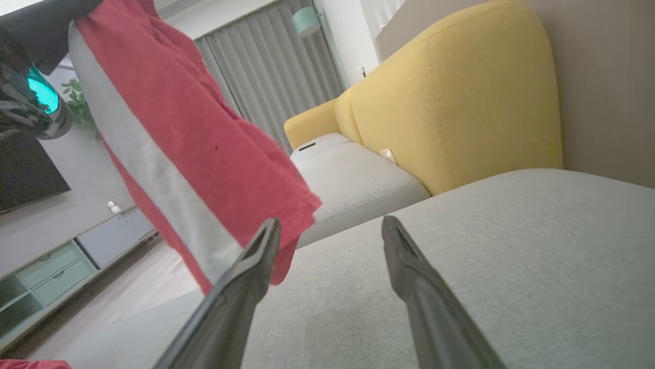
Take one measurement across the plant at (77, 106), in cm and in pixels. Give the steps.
Physical size ≈ 51.4 cm
Edge pixels: (68, 82), (87, 130)
Size in pixels = √((87 - 68)² + (130 - 82)²) = 52 px
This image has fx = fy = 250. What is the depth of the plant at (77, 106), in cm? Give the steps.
Depth = focal length · physical size / size in pixels = 250 · 51.4 / 52 = 247.1 cm
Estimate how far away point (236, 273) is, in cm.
8.0
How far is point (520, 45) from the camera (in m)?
0.503
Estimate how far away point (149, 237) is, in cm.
266.3
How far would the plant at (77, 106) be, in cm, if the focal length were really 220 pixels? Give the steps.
Depth = focal length · physical size / size in pixels = 220 · 51.4 / 52 = 217.5 cm
